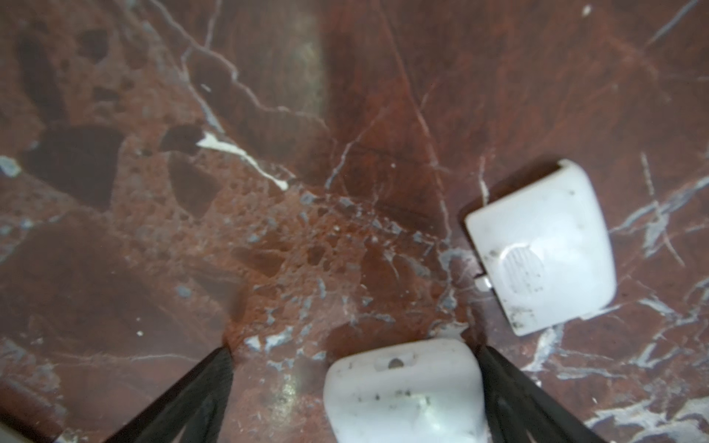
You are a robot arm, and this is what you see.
### Can u tell how long the white battery cover at pixel <541, 246> is
I need it in inches. Roughly is fine. Answer in JSON.
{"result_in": 2}

